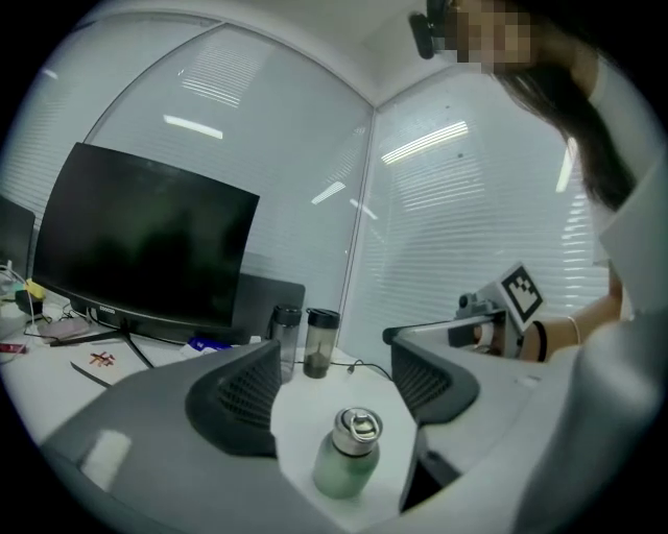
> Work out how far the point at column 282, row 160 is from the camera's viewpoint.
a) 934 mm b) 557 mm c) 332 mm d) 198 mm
b
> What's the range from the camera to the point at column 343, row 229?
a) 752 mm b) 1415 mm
a
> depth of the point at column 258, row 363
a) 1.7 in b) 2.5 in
b
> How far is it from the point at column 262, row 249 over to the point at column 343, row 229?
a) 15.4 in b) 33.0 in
a
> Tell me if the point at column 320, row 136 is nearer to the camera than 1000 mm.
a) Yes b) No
a
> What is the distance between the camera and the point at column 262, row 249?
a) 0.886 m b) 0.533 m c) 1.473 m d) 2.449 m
b
